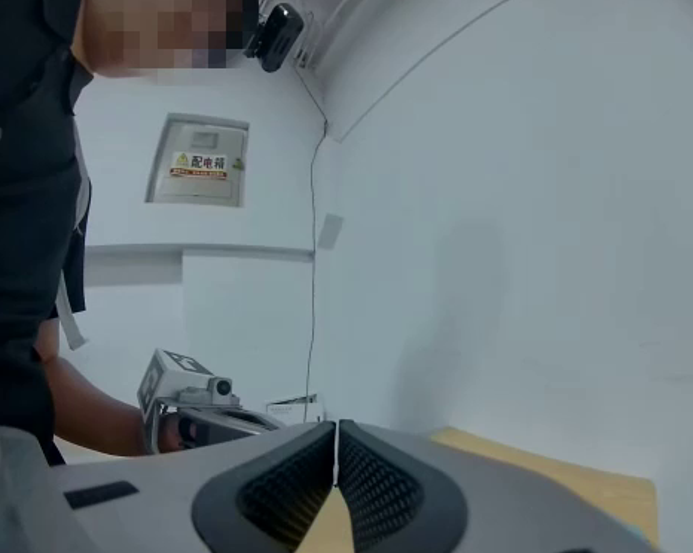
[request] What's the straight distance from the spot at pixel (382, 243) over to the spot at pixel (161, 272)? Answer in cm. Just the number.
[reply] 102.7
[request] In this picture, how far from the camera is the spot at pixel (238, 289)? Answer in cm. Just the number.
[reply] 102.5
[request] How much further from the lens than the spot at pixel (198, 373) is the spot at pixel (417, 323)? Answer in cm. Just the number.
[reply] 54.3
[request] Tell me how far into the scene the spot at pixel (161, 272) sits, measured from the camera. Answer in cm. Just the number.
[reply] 89.0
